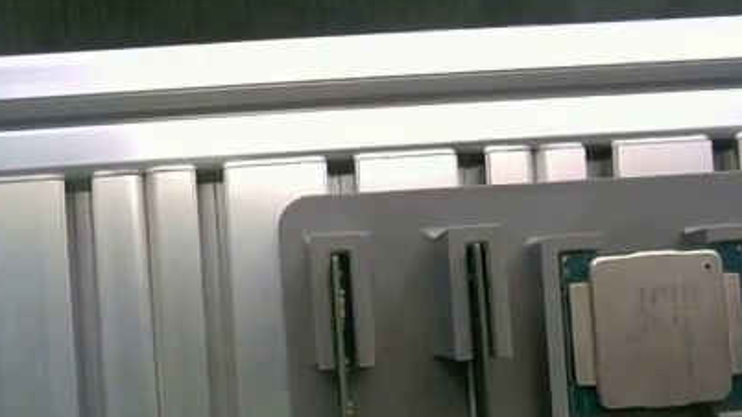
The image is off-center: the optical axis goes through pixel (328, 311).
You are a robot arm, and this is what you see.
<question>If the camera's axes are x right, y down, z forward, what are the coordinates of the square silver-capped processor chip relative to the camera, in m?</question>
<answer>(0.092, 0.000, 0.201)</answer>
